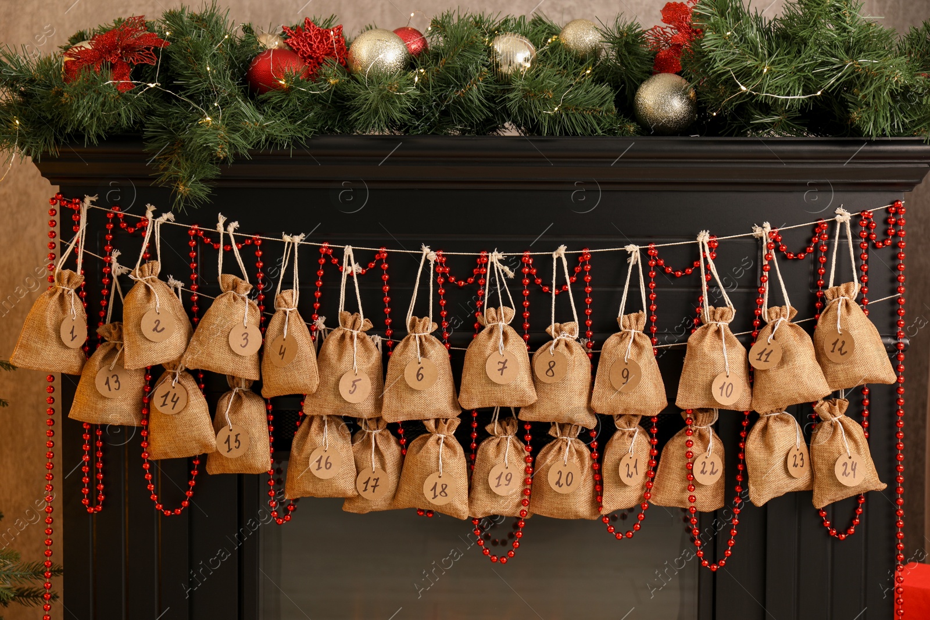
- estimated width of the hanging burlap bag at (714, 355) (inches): 3.1
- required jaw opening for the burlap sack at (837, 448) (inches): 3.0
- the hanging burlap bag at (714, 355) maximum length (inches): 9.1
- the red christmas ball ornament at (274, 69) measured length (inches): 3.0
